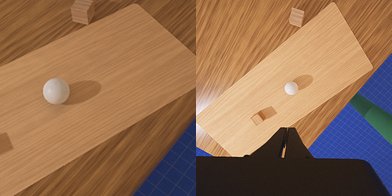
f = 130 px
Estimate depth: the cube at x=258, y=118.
About 42.7 centimeters.

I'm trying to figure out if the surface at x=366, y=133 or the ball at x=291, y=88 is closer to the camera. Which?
The ball at x=291, y=88.

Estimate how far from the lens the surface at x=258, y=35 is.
About 39.0 centimeters.

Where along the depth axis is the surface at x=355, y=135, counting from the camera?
About 137.3 centimeters.

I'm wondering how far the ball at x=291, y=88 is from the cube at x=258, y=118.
About 14.4 centimeters.

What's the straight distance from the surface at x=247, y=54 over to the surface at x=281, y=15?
About 14.7 centimeters.

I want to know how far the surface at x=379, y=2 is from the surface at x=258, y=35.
About 34.0 centimeters.

